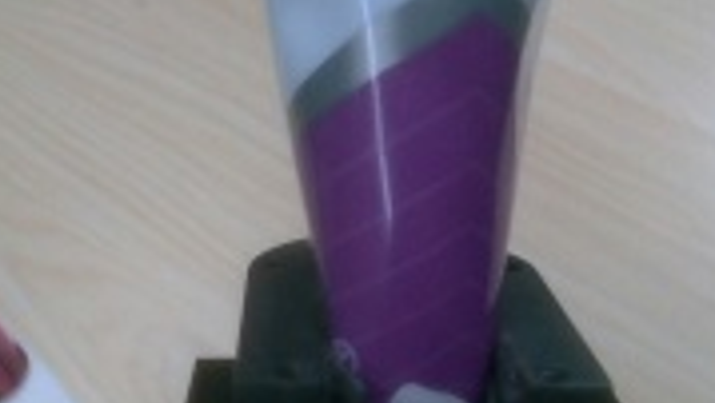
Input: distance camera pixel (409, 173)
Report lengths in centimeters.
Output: 7.5 cm
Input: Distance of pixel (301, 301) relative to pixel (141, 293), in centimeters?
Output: 26.4 cm
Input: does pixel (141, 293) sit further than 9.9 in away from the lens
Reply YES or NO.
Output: YES
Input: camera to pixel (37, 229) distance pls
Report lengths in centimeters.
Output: 36.1 cm
